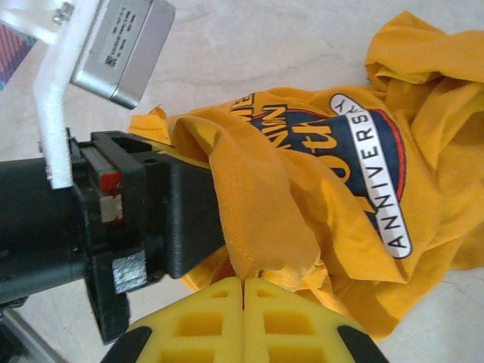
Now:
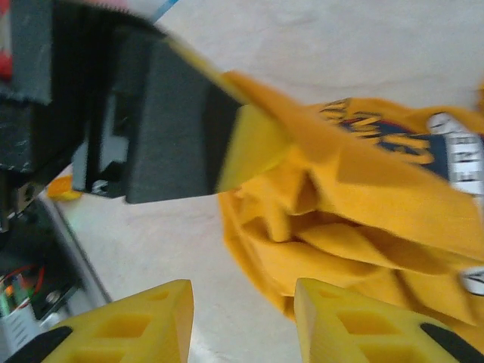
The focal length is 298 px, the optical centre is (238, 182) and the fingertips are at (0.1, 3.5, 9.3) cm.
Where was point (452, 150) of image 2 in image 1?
[352, 131]
